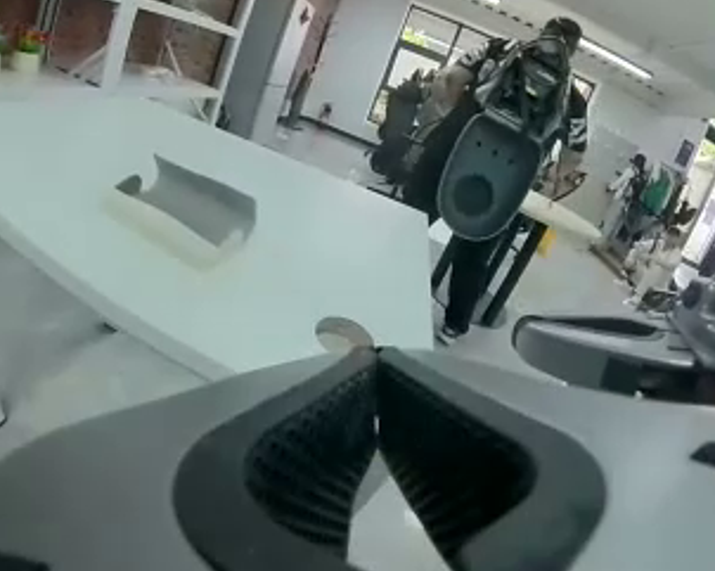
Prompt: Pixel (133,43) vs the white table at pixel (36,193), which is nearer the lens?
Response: The white table at pixel (36,193)

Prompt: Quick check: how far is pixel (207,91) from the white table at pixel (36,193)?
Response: Roughly 2.06 m

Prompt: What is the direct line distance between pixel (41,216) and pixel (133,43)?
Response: Roughly 2.41 m

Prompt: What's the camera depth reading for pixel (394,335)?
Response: Roughly 0.40 m

